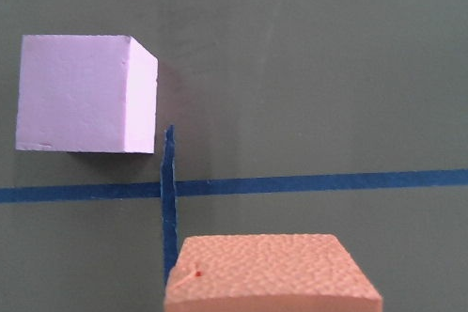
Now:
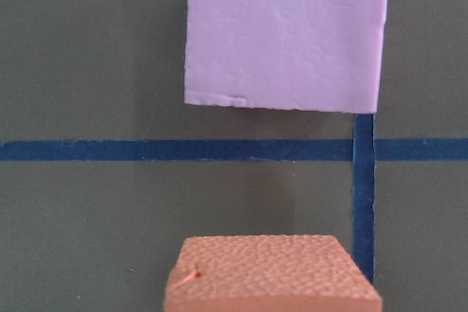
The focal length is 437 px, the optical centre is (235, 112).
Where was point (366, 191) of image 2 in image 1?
[169, 218]
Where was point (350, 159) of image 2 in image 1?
[159, 196]
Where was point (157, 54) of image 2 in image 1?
hidden
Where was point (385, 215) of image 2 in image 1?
[184, 236]
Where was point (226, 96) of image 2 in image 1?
[39, 144]
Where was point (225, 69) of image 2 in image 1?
[38, 128]
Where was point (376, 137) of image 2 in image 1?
[175, 180]
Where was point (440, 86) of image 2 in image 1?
[215, 143]
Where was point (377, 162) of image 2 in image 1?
[177, 197]
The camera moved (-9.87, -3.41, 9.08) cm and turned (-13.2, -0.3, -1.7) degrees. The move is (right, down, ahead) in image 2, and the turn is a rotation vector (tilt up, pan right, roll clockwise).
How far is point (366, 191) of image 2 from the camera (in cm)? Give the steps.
Same point in image 1: (169, 218)
Lens distortion: small
Corrected for the turn = (169, 218) rotated by (13.2, 0.3, 1.7) degrees = (172, 113)
Parallax in x = 172 - 366 = -194 px
Pixels from centre = 172 - 235 = -63 px
Depth = (focal length · move right - pixels from centre · move ahead) / parallax = (437 · (-9.87) - (-63) · 9.08) / (-194) = (-4313.19 - (-572.04)) / (-194) = -3741.15 / (-194) = 19.3 cm
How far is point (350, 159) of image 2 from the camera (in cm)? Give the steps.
Same point in image 1: (159, 196)
Lens distortion: small
Corrected for the turn = (159, 196) rotated by (13.2, 0.3, 1.7) degrees = (162, 92)
Parallax in x = 162 - 350 = -188 px
Pixels from centre = 162 - 235 = -73 px
Depth = (focal length · move right - pixels from centre · move ahead) / parallax = (437 · (-9.87) - (-73) · 9.08) / (-188) = (-4313.19 - (-662.84)) / (-188) = -3650.35 / (-188) = 19.4 cm
